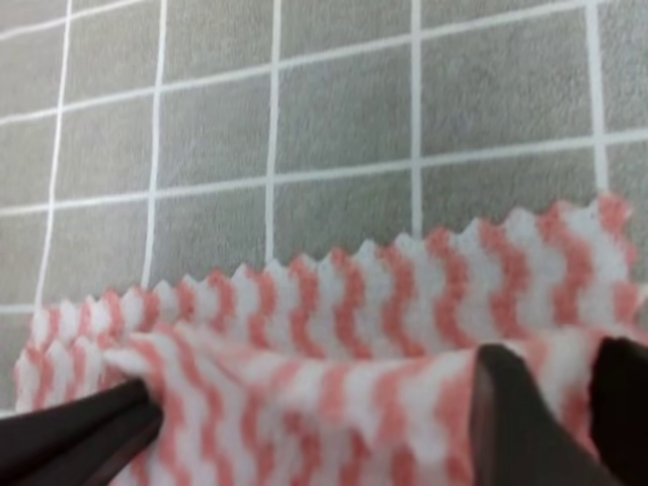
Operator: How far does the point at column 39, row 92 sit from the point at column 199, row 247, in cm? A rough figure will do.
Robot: 11
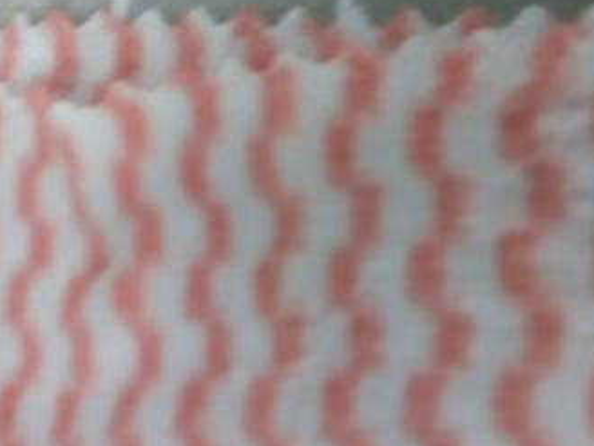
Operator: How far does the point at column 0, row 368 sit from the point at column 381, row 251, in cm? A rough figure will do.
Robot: 8
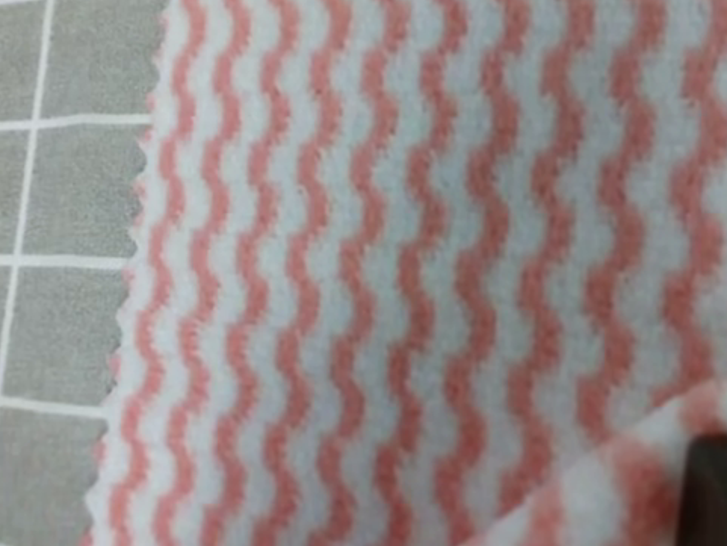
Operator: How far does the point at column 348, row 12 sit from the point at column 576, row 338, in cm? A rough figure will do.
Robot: 9
